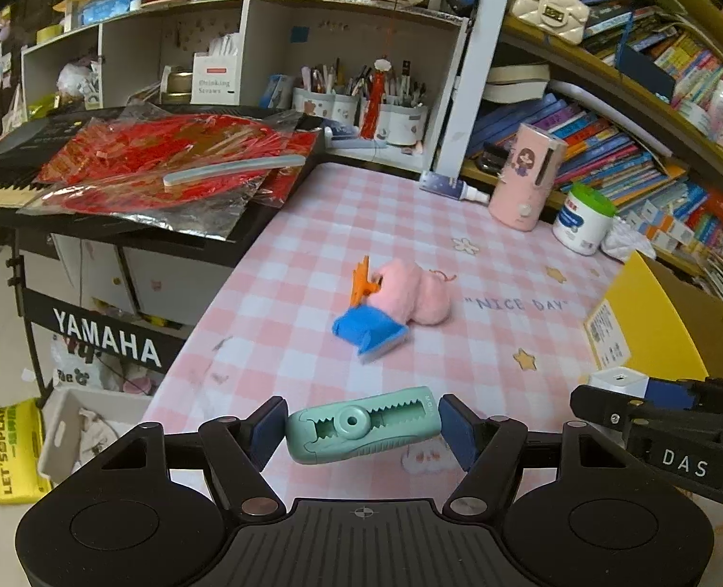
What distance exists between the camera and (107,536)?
0.040 metres

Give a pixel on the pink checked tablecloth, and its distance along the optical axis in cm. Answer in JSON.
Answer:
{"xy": [316, 235], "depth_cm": 41.0}

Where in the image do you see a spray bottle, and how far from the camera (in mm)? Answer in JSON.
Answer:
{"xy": [453, 188], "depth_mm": 551}

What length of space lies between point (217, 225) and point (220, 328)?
0.098 meters

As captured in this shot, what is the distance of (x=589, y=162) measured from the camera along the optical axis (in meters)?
0.578

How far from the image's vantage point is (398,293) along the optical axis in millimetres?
291

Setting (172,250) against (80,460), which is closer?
(172,250)

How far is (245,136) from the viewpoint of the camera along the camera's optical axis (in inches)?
18.24

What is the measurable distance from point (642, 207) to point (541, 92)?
1.151ft

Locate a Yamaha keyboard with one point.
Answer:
(28, 150)

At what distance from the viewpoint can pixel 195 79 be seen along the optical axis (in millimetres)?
601

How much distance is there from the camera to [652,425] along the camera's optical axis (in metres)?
0.094

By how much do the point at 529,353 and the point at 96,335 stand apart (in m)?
0.923

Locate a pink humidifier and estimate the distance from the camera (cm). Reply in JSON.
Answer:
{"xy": [527, 177], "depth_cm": 47.6}

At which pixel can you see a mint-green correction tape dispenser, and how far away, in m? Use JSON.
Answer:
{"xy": [364, 430], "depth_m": 0.132}

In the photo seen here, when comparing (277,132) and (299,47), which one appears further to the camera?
(299,47)

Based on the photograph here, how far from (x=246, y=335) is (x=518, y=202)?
17.43 inches

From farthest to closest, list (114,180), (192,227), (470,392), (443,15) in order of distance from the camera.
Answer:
1. (443,15)
2. (114,180)
3. (192,227)
4. (470,392)

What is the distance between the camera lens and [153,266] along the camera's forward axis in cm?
91.9

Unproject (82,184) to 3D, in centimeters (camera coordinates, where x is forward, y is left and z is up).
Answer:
(33.6, 35.4, 14.6)

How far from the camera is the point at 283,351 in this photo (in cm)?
27.6

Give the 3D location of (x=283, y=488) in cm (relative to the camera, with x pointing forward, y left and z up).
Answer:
(19.4, 4.9, -12.0)
